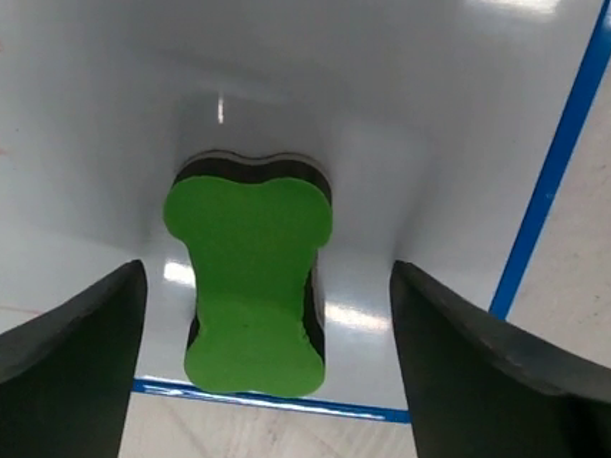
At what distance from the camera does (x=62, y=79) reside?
0.441ft

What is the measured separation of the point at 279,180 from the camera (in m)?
0.129

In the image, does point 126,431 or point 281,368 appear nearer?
point 281,368

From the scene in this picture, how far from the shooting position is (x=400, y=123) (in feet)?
0.457

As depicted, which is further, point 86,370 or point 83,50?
point 83,50

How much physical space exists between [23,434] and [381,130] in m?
0.102

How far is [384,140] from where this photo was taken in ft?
0.466

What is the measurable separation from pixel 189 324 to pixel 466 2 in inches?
4.76

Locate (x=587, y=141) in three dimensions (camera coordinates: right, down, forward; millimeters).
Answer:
(70, -22, 141)

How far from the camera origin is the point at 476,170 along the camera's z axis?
5.75 inches

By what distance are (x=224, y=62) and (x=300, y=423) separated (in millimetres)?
132

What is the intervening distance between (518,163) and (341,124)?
1.83 inches

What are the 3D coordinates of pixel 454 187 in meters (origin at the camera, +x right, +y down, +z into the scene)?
(0.039, -0.011, 0.149)

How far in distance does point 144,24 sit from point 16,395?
0.089 m

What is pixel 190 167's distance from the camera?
0.137 m

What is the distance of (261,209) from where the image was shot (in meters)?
0.132

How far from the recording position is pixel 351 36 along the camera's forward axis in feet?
0.421

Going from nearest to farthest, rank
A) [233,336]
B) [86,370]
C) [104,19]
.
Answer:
[86,370] < [104,19] < [233,336]

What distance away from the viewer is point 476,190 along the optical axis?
14.9cm

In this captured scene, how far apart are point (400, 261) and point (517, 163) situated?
0.040 meters

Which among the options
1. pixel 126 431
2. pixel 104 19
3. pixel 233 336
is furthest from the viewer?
pixel 126 431

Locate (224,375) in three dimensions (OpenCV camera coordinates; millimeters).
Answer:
(-23, 41, 156)

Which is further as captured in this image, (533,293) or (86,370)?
(533,293)
